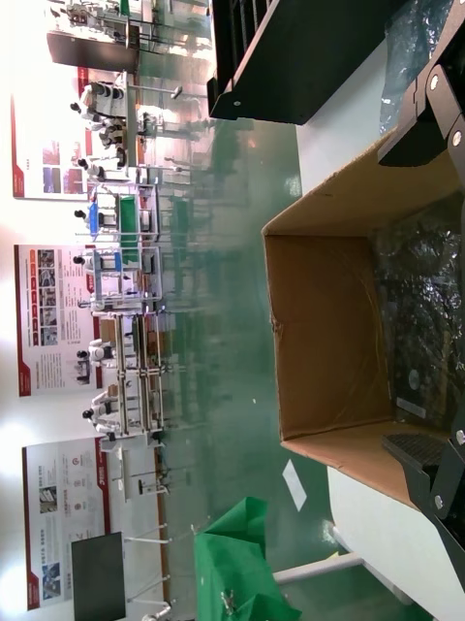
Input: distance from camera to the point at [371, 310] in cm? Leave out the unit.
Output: 46
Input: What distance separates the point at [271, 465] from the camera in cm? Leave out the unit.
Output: 260
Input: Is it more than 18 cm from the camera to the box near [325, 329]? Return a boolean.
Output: True
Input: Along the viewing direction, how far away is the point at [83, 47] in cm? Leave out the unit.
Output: 583
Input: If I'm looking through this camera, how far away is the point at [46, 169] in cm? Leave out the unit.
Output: 617
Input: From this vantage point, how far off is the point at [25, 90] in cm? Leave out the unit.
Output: 625
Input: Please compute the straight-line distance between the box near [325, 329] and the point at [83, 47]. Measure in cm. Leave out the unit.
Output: 720
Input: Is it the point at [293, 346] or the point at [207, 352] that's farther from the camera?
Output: point at [207, 352]
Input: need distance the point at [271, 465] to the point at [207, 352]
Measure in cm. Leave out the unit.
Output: 157
